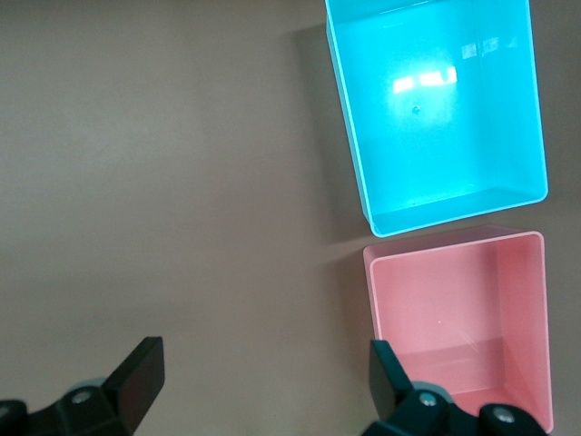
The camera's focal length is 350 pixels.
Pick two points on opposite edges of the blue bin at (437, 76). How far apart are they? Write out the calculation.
True size ≈ 24.3 cm
Edges: (345, 119), (537, 99)
Size in pixels = √((537 - 345)² + (119 - 99)²) = 193 px
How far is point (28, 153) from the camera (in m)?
0.553
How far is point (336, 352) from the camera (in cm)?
61.0
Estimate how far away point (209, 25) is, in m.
0.521
